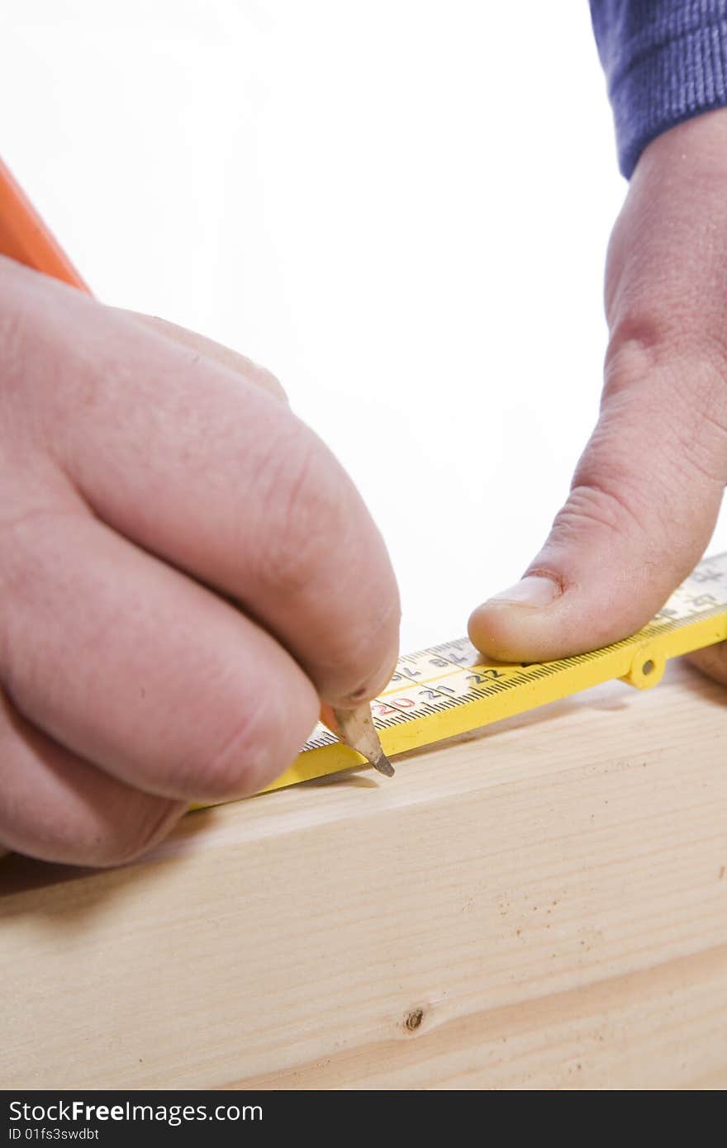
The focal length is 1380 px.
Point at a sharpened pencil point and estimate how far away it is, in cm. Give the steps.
Pixel: (363, 737)
Endpoints: (344, 709), (391, 776)
Span in the image = √((391 - 344)² + (776 - 709)²) = 82 px
Actual span ≈ 1.6 cm
Distance from the camera = focal length × actual span / span in the image = 1380 × 1.6 / 82 = 26.9 cm
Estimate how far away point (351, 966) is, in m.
0.249
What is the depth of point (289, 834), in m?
0.264
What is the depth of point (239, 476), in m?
0.223
